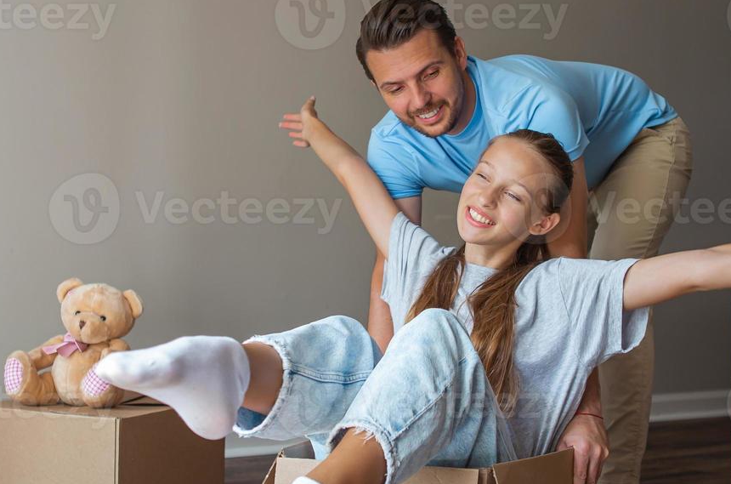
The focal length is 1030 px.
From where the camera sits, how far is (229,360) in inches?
45.3

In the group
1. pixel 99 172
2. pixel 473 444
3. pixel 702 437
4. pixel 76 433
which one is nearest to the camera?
pixel 473 444

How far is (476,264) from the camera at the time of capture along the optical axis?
1.59 metres

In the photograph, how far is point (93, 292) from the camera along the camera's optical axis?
6.22 feet

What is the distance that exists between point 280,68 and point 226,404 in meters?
1.62

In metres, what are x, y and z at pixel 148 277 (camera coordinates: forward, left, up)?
(2.48, 0.52, -0.09)

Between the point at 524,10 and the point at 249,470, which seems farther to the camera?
the point at 524,10

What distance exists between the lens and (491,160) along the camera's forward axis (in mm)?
1577

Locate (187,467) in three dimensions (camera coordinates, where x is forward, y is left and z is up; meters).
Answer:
(1.83, 0.31, -0.40)

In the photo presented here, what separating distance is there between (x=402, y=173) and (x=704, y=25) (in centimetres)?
194

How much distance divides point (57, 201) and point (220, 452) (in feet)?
2.60

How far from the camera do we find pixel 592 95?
1963 mm

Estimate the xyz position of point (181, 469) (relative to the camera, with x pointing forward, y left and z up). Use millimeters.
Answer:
(1809, 321, -397)

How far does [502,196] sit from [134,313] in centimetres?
77

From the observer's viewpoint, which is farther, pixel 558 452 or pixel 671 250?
pixel 671 250

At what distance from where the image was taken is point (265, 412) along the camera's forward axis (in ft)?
4.11

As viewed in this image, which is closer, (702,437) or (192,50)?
(192,50)

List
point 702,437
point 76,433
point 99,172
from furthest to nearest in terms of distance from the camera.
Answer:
point 702,437, point 99,172, point 76,433

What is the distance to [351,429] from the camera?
45.1 inches

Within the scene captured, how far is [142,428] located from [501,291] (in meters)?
0.63

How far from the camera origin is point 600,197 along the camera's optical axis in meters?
2.06

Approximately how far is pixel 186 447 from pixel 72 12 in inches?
44.3

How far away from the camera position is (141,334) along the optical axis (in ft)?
8.02
